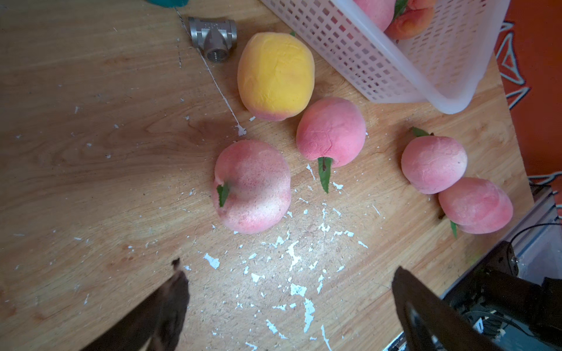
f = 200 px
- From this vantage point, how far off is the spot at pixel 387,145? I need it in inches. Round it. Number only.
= 12
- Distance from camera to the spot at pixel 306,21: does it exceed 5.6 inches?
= Yes
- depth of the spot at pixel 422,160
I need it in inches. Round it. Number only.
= 10
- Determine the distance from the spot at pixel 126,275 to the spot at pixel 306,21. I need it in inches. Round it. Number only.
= 12
